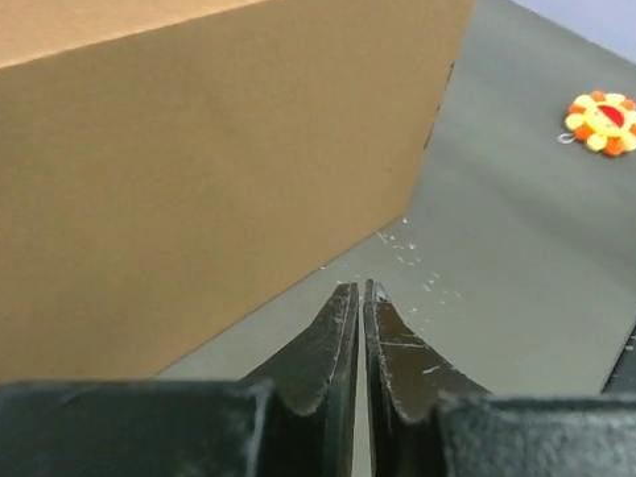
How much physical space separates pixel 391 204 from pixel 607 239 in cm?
17.2

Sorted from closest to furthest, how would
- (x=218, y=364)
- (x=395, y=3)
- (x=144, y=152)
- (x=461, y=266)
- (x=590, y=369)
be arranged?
(x=144, y=152) → (x=395, y=3) → (x=218, y=364) → (x=590, y=369) → (x=461, y=266)

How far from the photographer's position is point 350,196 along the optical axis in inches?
11.28

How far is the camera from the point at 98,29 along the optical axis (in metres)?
0.141

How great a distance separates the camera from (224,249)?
9.41 inches

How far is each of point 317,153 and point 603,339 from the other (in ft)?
0.719

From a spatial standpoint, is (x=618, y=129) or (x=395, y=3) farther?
(x=618, y=129)

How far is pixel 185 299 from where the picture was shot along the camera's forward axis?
0.241 m

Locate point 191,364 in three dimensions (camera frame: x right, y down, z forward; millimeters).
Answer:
(-65, 65, 273)

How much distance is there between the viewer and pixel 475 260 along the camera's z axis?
1.110ft

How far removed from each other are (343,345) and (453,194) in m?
0.299

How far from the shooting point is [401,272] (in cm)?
32.6

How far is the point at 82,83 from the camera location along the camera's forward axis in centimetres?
14.4

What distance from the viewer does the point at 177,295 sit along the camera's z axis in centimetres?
23.6

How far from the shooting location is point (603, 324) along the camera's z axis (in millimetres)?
317

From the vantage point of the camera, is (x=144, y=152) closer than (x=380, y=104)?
Yes

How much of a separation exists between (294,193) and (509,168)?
0.754 feet

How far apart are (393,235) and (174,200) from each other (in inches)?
7.17

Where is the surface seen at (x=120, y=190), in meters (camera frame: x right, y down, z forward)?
(-0.065, -0.016, 0.176)

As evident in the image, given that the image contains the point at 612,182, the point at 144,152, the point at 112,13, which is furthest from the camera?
the point at 612,182

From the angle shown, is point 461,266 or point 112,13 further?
point 461,266

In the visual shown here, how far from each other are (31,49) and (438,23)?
16.9 centimetres

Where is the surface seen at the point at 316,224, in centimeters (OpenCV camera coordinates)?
(-0.1, -0.8, 28.0)
